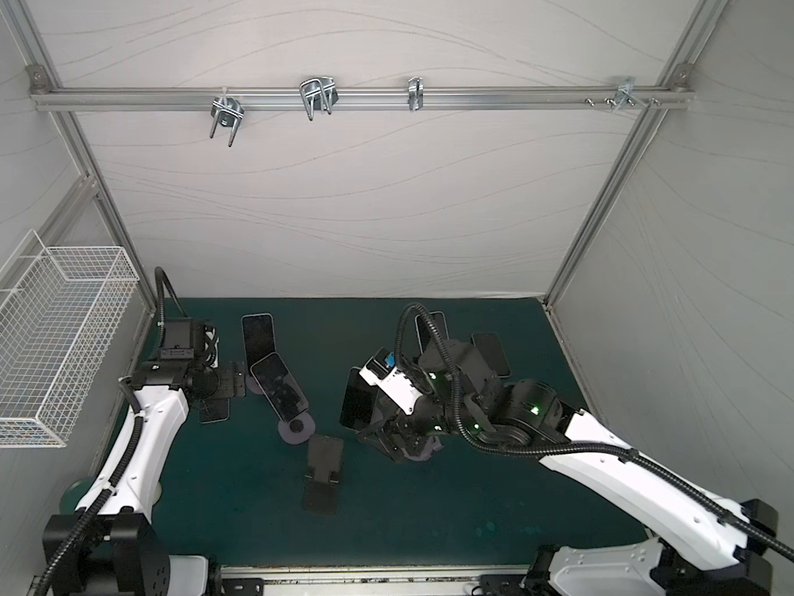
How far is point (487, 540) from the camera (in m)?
0.835
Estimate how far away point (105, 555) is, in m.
0.445
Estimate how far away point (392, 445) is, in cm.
58.7
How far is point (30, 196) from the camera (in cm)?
80.5
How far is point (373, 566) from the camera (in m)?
0.796
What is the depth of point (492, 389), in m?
0.506
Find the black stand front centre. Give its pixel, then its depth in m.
(323, 499), 0.871 m
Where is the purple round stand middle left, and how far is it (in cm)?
(300, 429), 97.5 cm
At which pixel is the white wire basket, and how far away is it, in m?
(17, 369), 0.692 m
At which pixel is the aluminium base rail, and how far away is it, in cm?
(565, 595), 62.9 cm
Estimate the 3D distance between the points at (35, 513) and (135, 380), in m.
0.459
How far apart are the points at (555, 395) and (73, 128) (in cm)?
100.6
